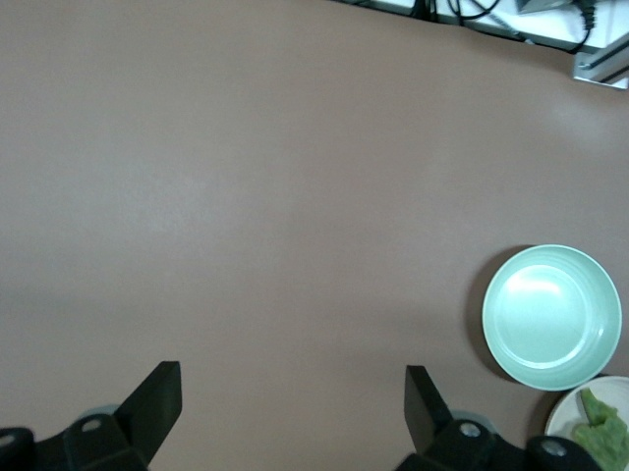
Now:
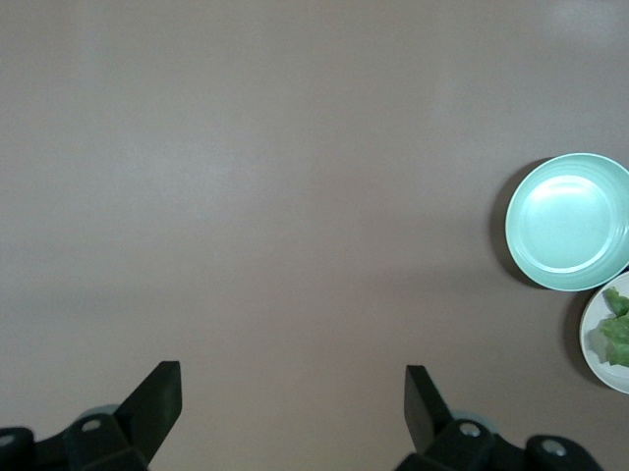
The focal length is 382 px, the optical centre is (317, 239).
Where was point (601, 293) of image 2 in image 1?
[573, 396]
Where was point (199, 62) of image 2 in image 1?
[201, 72]
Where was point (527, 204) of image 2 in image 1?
[506, 287]
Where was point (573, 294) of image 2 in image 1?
[542, 393]
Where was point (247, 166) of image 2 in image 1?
[225, 187]
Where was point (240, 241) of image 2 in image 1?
[198, 266]
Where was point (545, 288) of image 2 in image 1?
[516, 382]
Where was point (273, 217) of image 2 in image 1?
[241, 247]
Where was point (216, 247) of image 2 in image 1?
[170, 267]
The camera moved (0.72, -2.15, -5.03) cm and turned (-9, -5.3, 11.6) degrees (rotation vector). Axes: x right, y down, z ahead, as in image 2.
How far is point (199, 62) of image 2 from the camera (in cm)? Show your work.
In image 1: (201, 72)
Lens distortion: small
Corrected for the turn = (201, 72) rotated by (9, 5.3, -11.6) degrees = (192, 27)
Parallax in y = 27 - 62 = -35 px
Pixels from centre = 27 - 239 = -212 px
Depth = (focal length × move down - pixels from centre × move ahead) / parallax = (382 × (-2.15) - (-212) × (-5.03)) / (-35) = (-821.3 - 1066.36) / (-35) = -1887.66 / (-35) = 53.9 cm
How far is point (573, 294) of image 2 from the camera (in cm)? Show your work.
In image 1: (542, 393)
Lens distortion: small
Corrected for the turn = (542, 393) rotated by (9, 5.3, -11.6) degrees = (603, 283)
Parallax in x = 603 - 573 = 30 px
Pixels from centre = 603 - 317 = 286 px
Depth = (focal length × move right - pixels from centre × move ahead) / parallax = (382 × 0.72 - 286 × (-5.03)) / 30 = (275.04 - (-1438.58)) / 30 = 1713.62 / 30 = 57.1 cm
